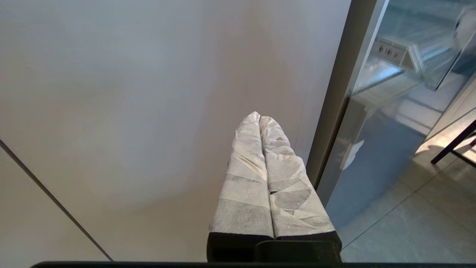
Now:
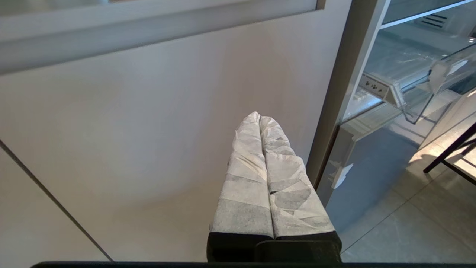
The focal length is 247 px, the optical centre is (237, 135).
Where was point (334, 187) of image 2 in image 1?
[343, 168]
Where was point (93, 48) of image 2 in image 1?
out of view
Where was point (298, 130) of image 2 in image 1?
[304, 100]
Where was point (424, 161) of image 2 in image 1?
[431, 152]
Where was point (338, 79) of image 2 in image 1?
[350, 41]
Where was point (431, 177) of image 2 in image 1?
[439, 168]
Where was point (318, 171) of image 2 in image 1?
[325, 152]
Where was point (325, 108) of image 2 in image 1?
[334, 78]
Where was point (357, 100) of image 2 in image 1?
[369, 69]
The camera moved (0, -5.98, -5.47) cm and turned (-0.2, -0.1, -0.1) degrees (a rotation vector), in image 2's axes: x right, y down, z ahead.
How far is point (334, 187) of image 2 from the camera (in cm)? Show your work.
In image 1: (343, 168)
Lens distortion: small
Without the rotation = (343, 168) rotated by (0.2, 0.1, 0.1) degrees = (343, 167)
Shift in y = 167 − 187 = -20 px
Pixels from centre = 167 − 135 = 32 px
Depth = (focal length × move down − pixels from centre × move ahead) ÷ shift = (247 × (-5.98) − 32 × (-5.47)) ÷ (-20) = (-1477.06 − (-175.04)) ÷ (-20) = -1302.02 ÷ (-20) = 65.1 cm
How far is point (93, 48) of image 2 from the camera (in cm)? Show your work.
In image 1: out of view, so can't triangulate
Depth by eye ≈ 24.8 cm
